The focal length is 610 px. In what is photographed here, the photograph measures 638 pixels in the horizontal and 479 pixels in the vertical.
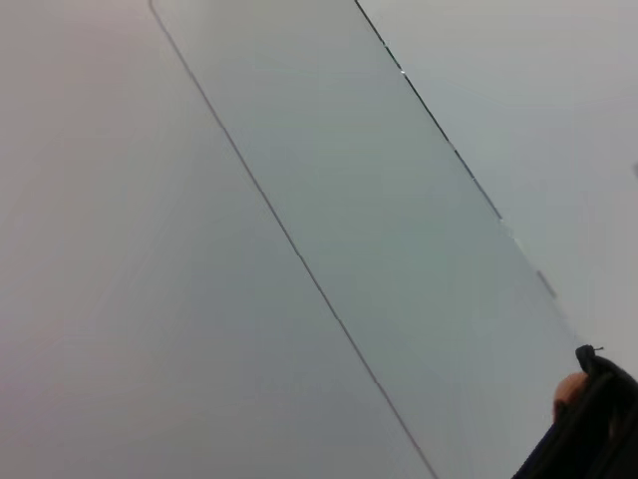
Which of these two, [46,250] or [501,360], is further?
[501,360]

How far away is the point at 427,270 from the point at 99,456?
383mm

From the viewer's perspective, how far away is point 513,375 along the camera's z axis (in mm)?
666

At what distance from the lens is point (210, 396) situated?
0.456m

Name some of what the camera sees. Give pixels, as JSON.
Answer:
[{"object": "bag", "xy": [593, 430]}]

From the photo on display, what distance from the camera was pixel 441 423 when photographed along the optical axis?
574mm

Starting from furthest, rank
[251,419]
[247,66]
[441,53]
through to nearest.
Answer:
[441,53] → [247,66] → [251,419]

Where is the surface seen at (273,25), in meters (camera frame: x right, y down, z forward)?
(-0.042, -0.233, 0.657)

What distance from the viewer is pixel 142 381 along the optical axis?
432 millimetres

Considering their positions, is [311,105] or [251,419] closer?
[251,419]

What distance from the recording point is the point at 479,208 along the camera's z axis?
0.766 m

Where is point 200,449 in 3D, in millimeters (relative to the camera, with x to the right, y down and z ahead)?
(-79, 148, 435)

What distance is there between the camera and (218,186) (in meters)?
0.537

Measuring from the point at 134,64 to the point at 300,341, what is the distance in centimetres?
28.3

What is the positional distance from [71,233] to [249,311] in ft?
0.497

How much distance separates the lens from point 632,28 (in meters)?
0.669

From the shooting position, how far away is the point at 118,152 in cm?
49.4

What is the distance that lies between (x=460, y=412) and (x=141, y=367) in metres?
0.319
